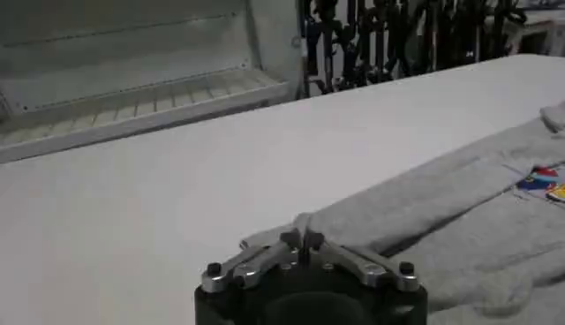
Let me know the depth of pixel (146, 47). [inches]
43.0
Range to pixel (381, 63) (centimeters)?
123.8
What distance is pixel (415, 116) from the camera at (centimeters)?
48.0
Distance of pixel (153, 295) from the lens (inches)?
9.1
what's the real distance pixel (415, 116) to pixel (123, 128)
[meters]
0.766
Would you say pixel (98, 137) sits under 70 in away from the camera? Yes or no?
Yes
